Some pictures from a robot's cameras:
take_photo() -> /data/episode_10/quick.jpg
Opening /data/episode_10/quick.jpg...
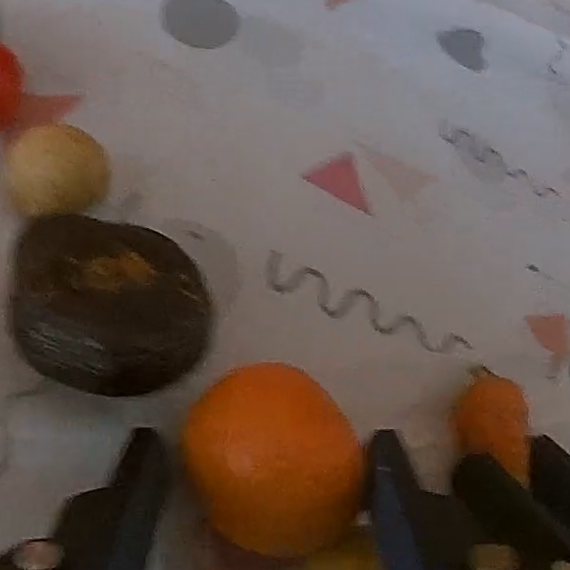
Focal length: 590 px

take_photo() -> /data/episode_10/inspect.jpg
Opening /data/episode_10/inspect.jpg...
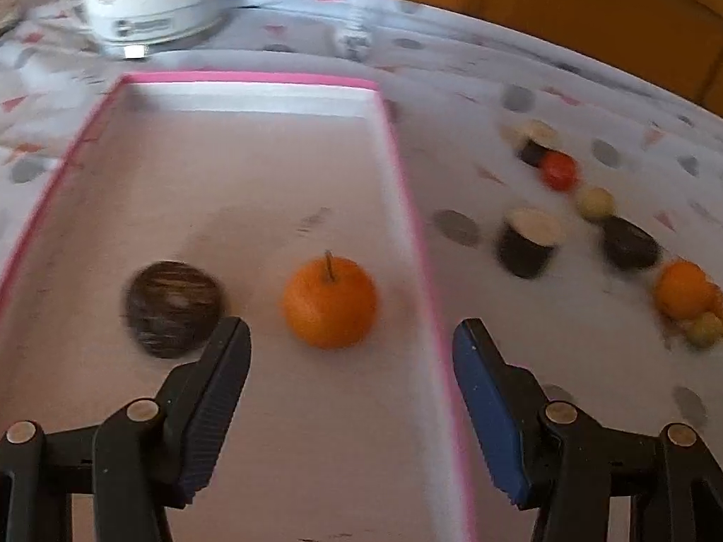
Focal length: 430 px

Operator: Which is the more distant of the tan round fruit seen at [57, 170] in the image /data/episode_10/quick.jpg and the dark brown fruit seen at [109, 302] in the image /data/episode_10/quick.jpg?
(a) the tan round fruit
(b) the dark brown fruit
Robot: a
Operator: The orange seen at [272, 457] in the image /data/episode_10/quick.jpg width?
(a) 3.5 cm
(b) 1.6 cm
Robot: a
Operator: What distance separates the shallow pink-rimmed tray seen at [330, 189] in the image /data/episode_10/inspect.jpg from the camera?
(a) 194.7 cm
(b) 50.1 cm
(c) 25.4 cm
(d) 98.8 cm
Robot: c
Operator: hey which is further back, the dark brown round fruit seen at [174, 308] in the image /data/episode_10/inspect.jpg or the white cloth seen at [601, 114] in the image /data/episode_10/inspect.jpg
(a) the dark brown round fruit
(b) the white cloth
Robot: b
